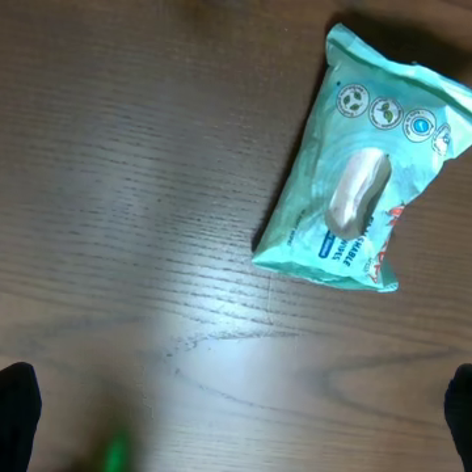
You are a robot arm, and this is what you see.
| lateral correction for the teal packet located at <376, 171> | Right |
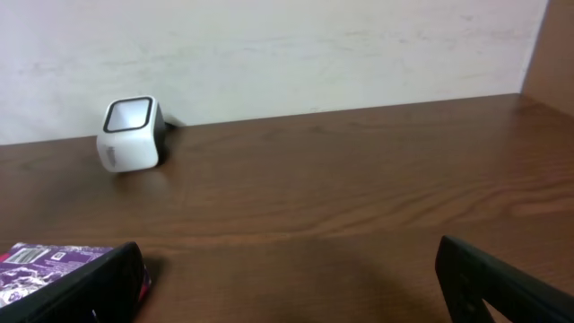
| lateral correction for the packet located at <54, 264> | Left |
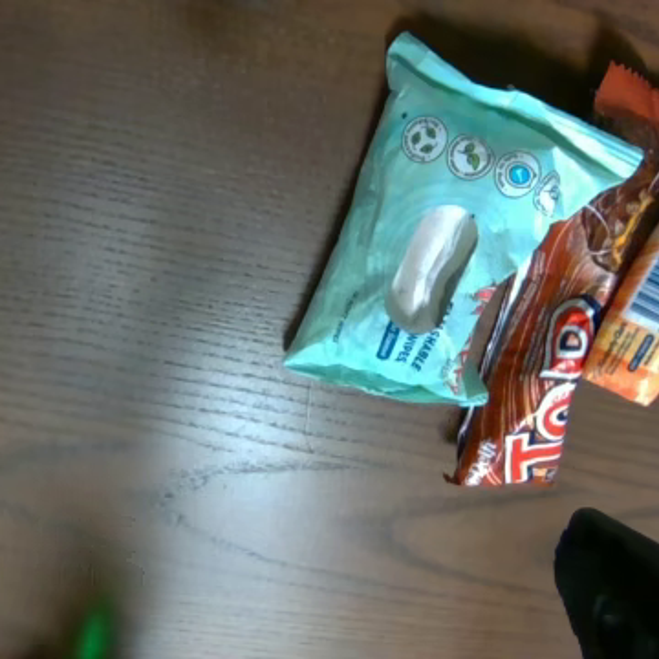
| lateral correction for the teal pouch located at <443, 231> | Right |
